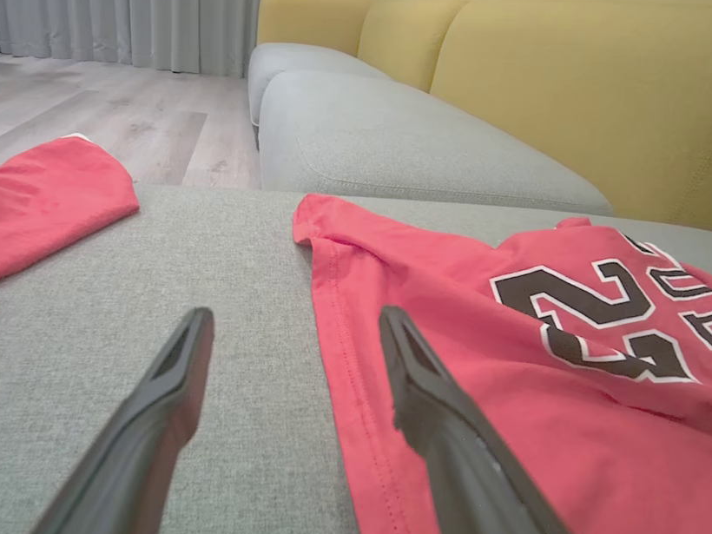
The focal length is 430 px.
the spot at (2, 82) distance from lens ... 212.9 cm
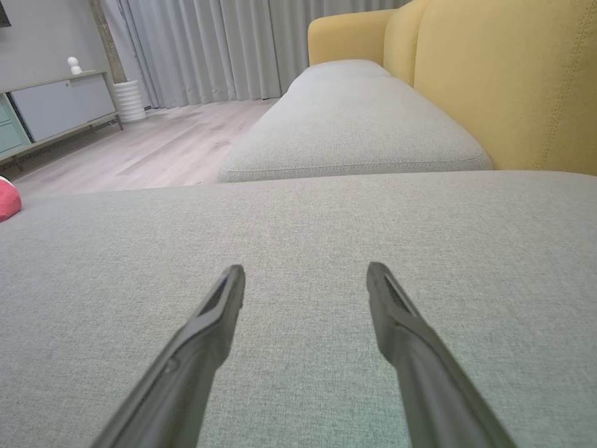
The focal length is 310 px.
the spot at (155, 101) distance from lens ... 381.1 cm
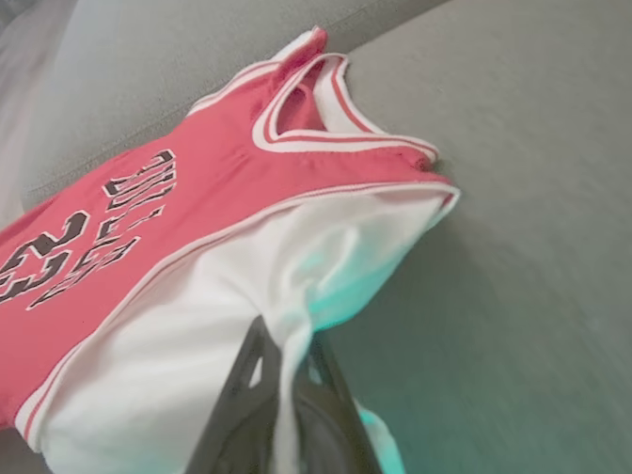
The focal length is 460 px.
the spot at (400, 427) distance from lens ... 15.1 cm
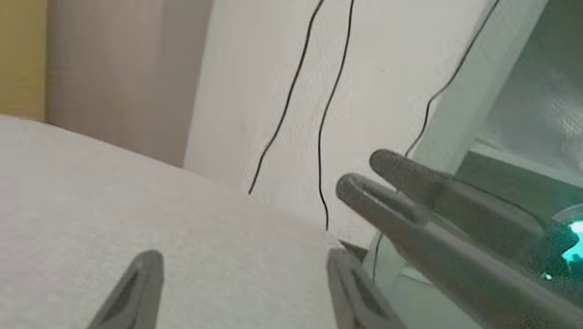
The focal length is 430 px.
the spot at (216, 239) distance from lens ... 39.4 cm
